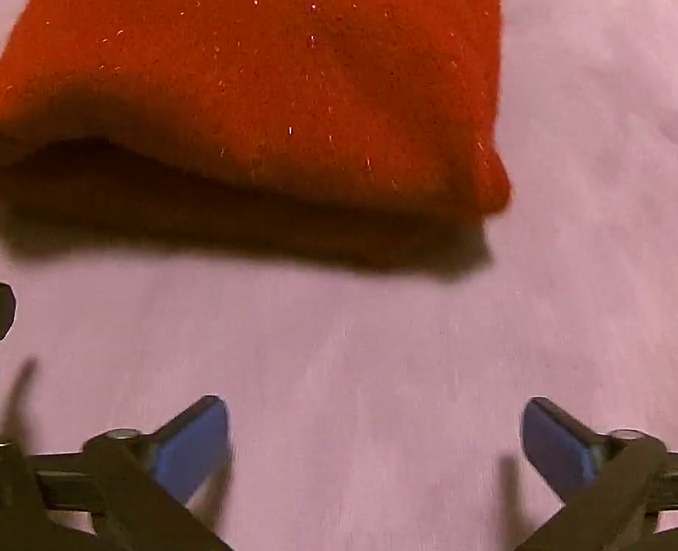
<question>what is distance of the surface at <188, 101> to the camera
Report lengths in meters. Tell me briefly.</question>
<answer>The camera sees the surface at <188, 101> at a depth of 0.172 meters.</answer>
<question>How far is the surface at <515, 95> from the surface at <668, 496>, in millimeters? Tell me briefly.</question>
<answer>The real-world distance between the surface at <515, 95> and the surface at <668, 496> is approximately 236 millimeters.</answer>
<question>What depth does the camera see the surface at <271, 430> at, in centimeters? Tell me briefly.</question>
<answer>The surface at <271, 430> has a depth from the camera of 16.9 centimeters.</answer>
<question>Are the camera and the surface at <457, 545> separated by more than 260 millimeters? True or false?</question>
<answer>False</answer>
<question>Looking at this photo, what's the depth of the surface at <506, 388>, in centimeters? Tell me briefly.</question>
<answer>The estimated depth of the surface at <506, 388> from the camera is 17.8 centimeters.</answer>
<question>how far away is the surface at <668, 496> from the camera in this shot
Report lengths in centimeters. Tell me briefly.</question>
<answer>The distance between the lens and the surface at <668, 496> is 7.6 centimeters.</answer>
